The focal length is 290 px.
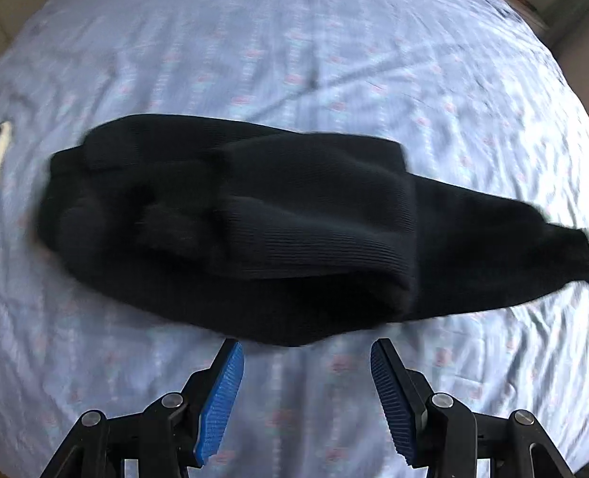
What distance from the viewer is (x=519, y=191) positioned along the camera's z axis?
0.297 m

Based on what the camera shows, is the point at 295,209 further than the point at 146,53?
No

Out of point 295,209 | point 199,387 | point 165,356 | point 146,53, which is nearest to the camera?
point 199,387

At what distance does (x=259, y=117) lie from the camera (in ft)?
0.919

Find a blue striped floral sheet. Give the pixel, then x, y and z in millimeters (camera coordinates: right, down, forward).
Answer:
(311, 68), at (18, -206, 308)

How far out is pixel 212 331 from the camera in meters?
0.208

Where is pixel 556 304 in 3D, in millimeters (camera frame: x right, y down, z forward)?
(345, 76, 261)

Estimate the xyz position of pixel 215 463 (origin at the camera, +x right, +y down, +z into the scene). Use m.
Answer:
(-0.073, 0.195, 0.193)

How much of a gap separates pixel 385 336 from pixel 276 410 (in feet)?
0.374

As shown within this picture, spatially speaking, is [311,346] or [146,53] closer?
[311,346]

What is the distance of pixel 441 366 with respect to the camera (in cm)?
23.2

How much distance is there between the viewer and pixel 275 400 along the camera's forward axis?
0.215m

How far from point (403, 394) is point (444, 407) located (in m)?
0.014

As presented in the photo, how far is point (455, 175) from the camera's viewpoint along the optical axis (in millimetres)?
287

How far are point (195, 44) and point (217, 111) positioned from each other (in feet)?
0.454

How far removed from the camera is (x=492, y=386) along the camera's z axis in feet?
0.756

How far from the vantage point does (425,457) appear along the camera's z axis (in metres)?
0.054

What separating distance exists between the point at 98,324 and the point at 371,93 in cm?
37.6
